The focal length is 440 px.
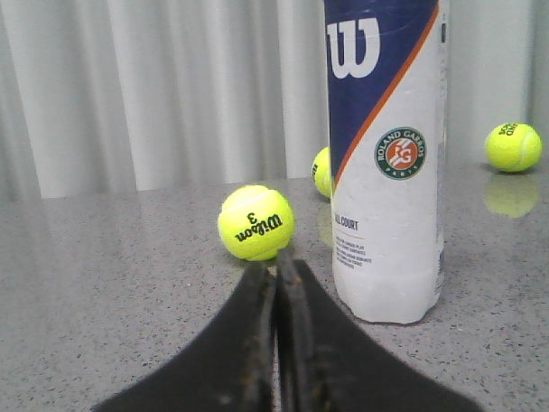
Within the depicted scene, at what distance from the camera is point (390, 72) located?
0.782ft

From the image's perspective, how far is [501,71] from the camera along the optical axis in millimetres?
642

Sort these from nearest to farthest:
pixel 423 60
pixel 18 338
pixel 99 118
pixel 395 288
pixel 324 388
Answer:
pixel 324 388, pixel 423 60, pixel 395 288, pixel 18 338, pixel 99 118

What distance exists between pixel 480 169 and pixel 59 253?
55.5 centimetres

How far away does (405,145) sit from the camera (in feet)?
0.821

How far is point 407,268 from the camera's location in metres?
0.276

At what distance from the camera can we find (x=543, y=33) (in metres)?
0.636

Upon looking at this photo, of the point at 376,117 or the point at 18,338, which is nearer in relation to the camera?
the point at 376,117

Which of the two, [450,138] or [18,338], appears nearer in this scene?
[18,338]

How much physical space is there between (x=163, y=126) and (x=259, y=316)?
2.017 ft

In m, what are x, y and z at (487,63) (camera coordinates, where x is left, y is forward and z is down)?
(-0.311, 0.646, -0.208)

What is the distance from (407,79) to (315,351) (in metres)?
0.200

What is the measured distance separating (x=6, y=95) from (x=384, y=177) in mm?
606

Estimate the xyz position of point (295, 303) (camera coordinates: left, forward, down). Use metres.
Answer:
(-0.004, 0.094, 0.020)

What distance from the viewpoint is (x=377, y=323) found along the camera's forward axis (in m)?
0.301

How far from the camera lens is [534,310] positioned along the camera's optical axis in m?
0.298

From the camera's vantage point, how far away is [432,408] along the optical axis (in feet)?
0.194

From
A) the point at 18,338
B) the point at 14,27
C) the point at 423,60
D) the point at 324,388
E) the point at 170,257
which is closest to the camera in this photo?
the point at 324,388

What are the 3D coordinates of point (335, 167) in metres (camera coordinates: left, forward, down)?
(-0.039, 0.279, -0.024)

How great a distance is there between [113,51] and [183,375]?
641 mm

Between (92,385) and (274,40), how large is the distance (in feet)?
1.682

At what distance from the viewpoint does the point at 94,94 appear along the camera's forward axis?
65.4 cm

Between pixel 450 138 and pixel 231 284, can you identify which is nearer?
pixel 231 284
